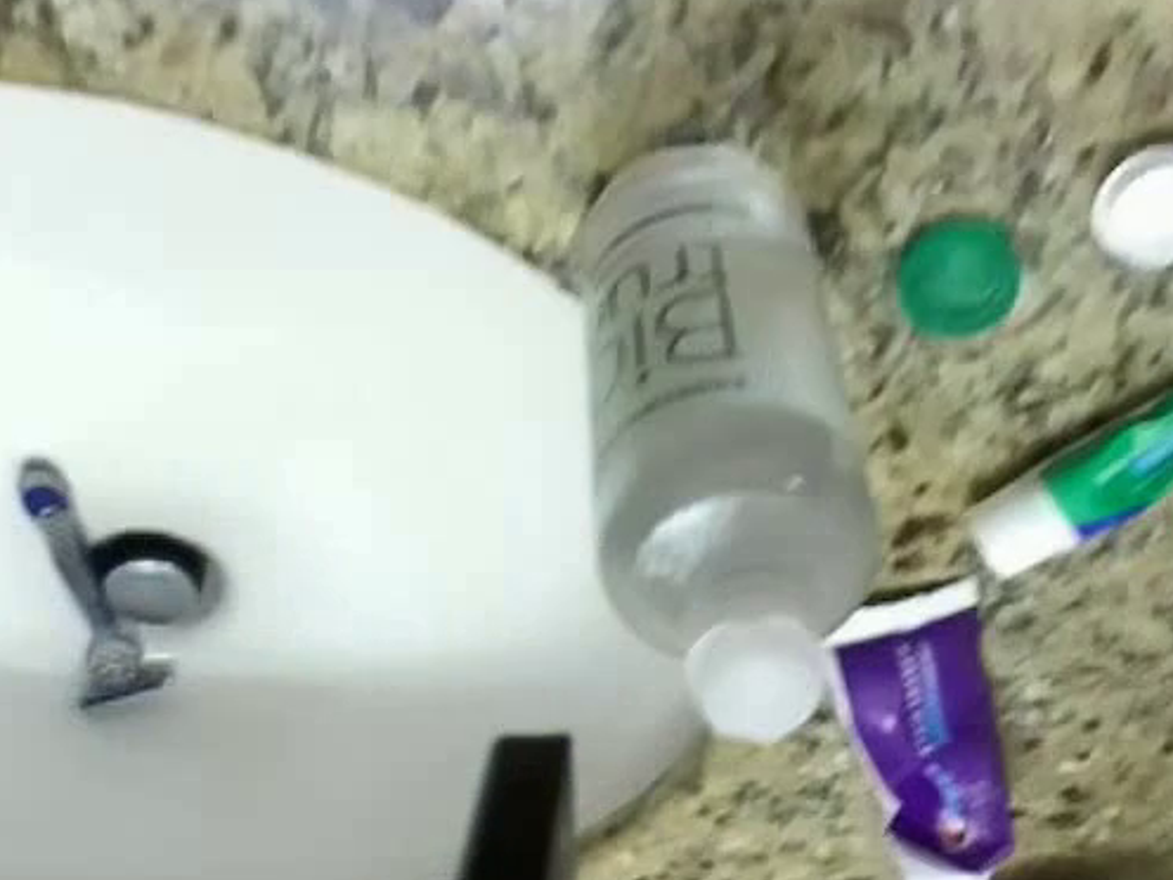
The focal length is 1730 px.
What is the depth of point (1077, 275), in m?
0.449
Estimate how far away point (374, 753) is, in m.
0.561
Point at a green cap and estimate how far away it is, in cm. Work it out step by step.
Position in the image: (958, 277)
Edge pixels: (892, 277), (1025, 277)
Span in pixels = 1025 − 892 = 133 px
Physical span ≈ 3.4 cm
Distance = focal length × physical span / span in pixels = 1730 × 3.4 / 133 = 44.2 cm
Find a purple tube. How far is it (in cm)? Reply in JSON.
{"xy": [932, 722], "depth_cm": 52.4}
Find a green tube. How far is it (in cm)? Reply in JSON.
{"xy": [1157, 453], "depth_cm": 46.8}
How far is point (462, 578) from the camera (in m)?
0.509
